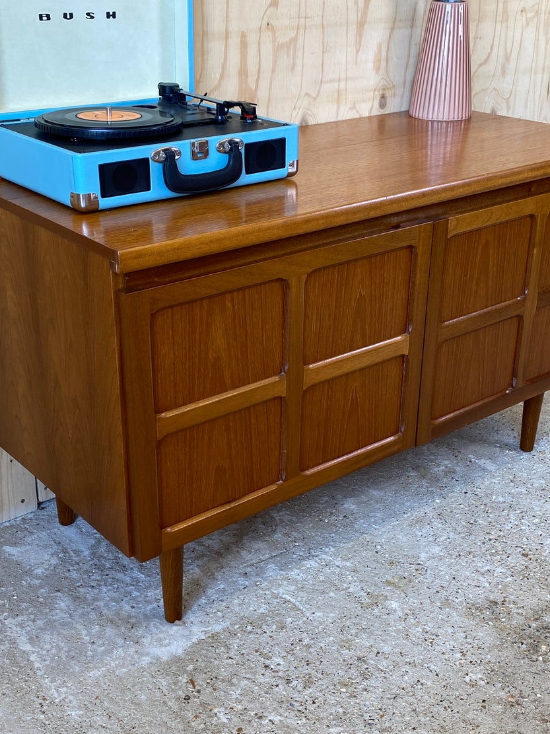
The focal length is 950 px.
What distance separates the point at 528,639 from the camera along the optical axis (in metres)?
1.78

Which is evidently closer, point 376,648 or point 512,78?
point 376,648

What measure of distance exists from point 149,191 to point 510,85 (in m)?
1.56

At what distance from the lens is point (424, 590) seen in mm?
1909

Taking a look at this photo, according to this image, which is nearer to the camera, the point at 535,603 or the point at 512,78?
the point at 535,603

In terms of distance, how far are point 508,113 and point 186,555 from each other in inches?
64.1

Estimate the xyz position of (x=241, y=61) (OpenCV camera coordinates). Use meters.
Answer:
(-0.07, -0.68, 2.13)

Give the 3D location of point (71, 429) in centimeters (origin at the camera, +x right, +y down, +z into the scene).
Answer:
(-35, 11, 166)

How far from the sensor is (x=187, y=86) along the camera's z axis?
196 cm

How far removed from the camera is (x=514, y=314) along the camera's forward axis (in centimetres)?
210

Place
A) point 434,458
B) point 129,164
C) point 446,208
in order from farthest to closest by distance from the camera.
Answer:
point 434,458, point 446,208, point 129,164

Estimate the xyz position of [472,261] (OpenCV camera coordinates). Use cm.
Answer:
(40, -21, 195)

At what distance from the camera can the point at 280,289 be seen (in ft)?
5.32

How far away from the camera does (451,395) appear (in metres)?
2.07

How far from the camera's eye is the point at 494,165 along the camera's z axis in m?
1.93

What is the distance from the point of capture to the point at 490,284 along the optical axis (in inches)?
79.2

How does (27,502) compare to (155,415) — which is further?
(27,502)

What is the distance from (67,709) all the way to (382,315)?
897mm

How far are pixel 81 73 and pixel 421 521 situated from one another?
3.89 ft

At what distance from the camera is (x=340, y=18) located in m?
2.27

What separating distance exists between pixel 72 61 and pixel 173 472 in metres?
0.82

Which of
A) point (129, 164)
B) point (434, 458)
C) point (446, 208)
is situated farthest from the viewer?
point (434, 458)

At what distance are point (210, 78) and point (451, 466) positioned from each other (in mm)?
1087
